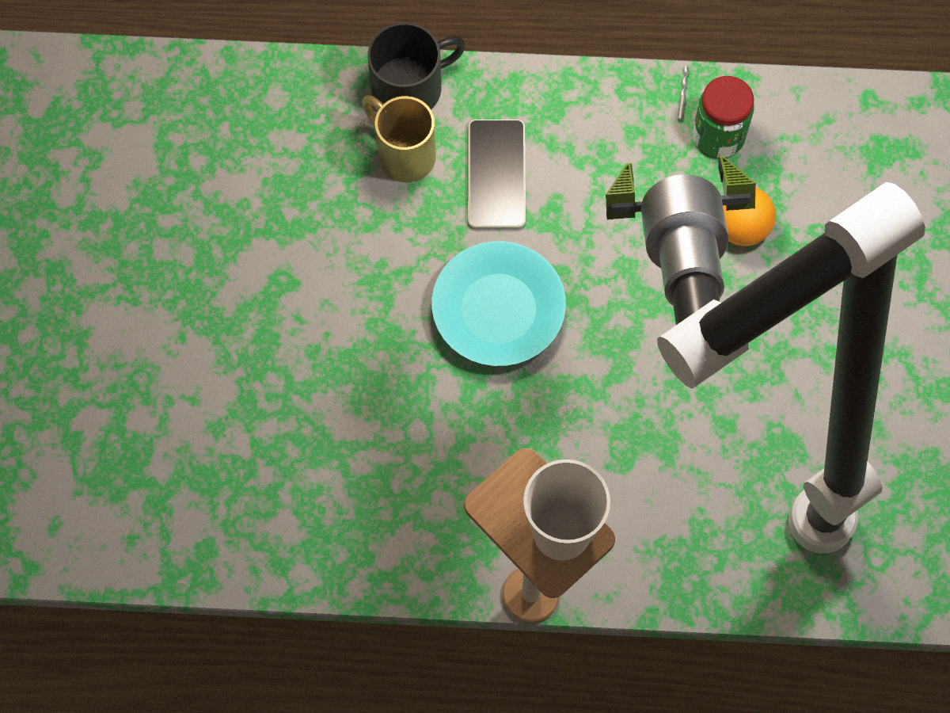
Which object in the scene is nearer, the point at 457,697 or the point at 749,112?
the point at 749,112

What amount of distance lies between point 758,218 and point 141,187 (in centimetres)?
73.5

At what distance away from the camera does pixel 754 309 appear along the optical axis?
5.504ft

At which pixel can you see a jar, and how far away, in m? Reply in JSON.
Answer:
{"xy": [723, 116], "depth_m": 2.251}

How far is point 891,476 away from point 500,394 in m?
0.455

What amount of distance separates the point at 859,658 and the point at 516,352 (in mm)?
866

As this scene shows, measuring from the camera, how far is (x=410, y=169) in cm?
229.9

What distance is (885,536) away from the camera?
2180 millimetres

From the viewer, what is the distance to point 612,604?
7.064 feet

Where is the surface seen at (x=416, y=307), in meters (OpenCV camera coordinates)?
(-0.068, -0.057, 2.275)

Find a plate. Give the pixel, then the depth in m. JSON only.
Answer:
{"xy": [499, 303], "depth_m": 2.273}

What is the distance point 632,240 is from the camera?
230.5 cm

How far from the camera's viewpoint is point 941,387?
2.241 metres

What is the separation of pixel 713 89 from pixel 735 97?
26 mm

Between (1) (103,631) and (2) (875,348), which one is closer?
(2) (875,348)

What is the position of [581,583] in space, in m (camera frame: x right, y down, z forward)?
(0.119, 0.253, 2.161)

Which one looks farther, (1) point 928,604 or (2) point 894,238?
(1) point 928,604

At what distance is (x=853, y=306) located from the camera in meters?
1.692

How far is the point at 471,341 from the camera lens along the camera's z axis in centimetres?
225.0
